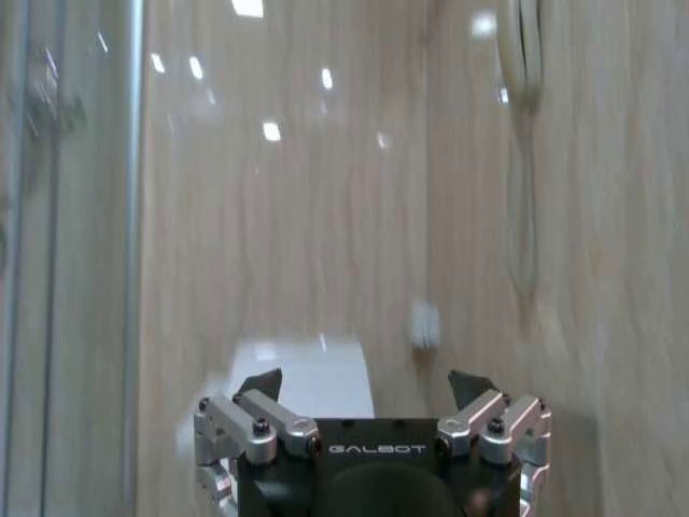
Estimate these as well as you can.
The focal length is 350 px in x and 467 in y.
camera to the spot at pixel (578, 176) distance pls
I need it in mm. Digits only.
599

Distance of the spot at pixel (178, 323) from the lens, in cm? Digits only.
122.7

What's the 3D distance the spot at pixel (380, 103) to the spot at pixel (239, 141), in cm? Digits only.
54.4

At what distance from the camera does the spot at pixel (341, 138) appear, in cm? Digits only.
133.1

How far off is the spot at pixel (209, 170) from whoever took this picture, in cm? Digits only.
126.9

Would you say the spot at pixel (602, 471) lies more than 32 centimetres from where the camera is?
Yes

